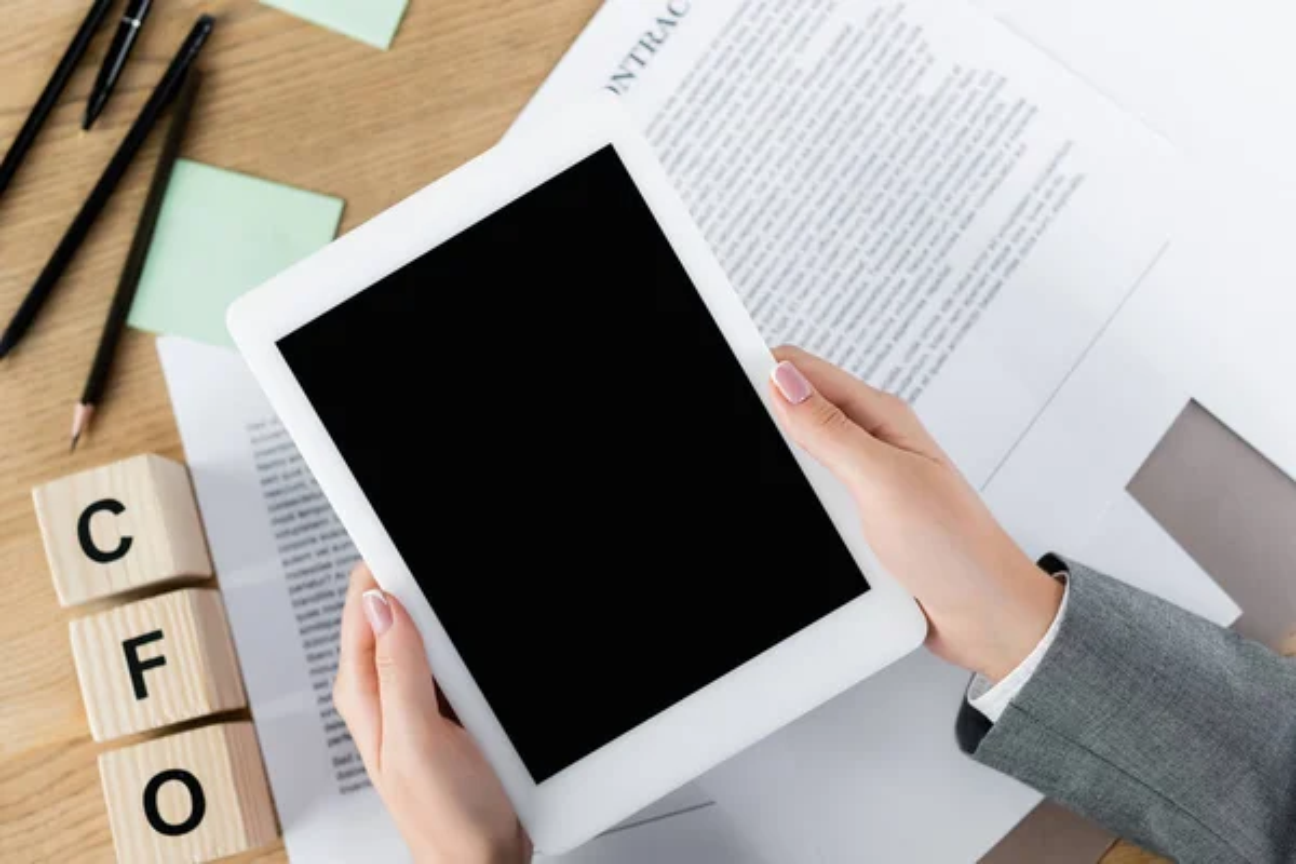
| the black pencil seen at (137, 260) width (real) | 0.6 centimetres. |
| the digital tablet seen at (573, 471) maximum length | 24.3 centimetres. |
| estimated 3D distance, the green sticky note seen at (223, 247) to the wooden alphabet cube seen at (122, 528) | 13.0 centimetres. |
| the black pencil seen at (137, 260) depth value | 70.7 centimetres. |
